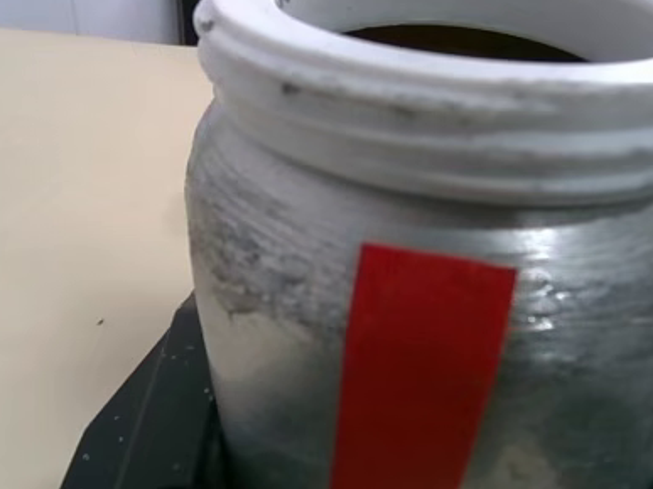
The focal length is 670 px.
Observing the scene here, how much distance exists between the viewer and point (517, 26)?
0.067 m

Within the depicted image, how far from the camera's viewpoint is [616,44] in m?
0.062

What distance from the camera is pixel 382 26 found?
67 mm

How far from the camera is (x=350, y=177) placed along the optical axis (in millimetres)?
55

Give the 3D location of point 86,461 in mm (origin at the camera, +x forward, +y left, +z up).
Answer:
(60, 22, -20)

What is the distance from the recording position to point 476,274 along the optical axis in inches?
2.16

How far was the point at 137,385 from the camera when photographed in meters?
0.067

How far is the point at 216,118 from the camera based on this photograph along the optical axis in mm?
61

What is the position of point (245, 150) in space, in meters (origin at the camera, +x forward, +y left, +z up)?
(0.058, 0.007, 0.008)

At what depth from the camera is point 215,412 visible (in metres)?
0.064

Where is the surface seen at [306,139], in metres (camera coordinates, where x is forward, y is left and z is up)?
(0.054, 0.002, 0.009)

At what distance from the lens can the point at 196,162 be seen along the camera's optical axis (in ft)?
0.202
